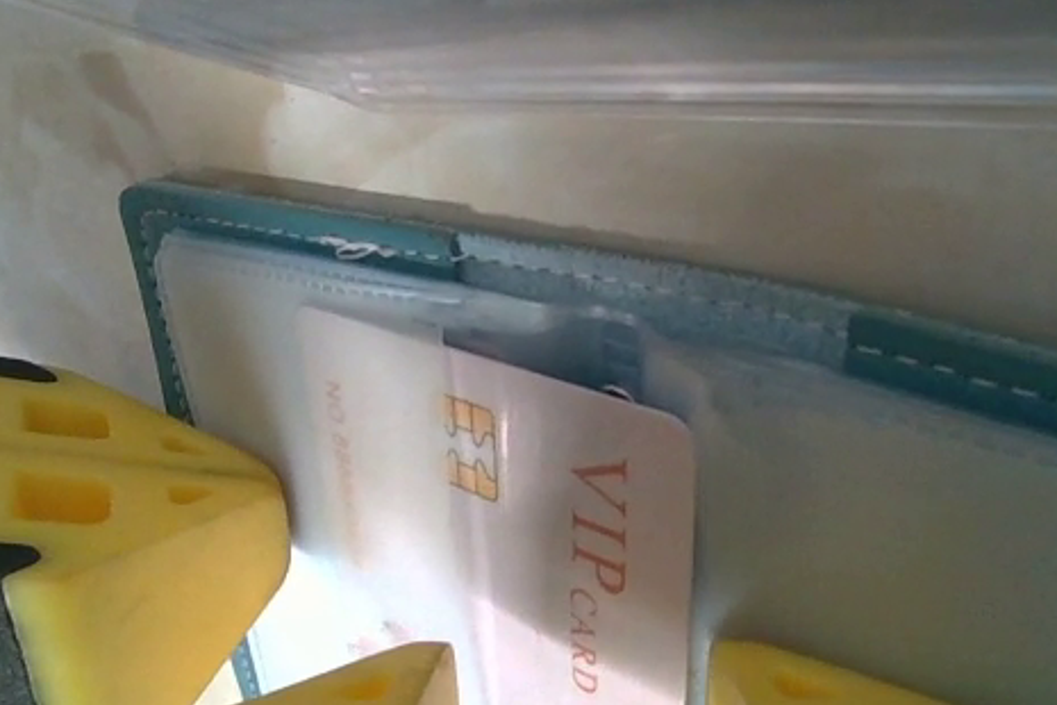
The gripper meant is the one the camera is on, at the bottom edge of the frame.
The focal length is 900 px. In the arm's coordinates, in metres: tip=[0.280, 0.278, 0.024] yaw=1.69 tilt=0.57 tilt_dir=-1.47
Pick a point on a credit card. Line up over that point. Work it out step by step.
Credit card: at (535, 476)
Where the gripper would land: (616, 645)
Gap right in the picture ≈ -0.011 m
Gap up in the picture ≈ 0.018 m
Picture right, in the arm's axes = (cos(yaw), sin(yaw)) = (cos(1.69), sin(1.69)) = (-0.119, 0.993)
Picture up, in the arm's axes = (-sin(yaw), cos(yaw)) = (-0.993, -0.119)
Move = gap right × picture right + gap up × picture up = -0.011 × (-0.119, 0.993) + 0.018 × (-0.993, -0.119) = (-0.017, -0.013) m
Target = tip + move = (0.280, 0.278) + (-0.017, -0.013) = (0.263, 0.265) m
Length of the move = √((-0.017)² + (-0.013)²) = 0.021 m
Lined up to begin with (within 0.02 m)? 0.021 ≥ 0.02, so no
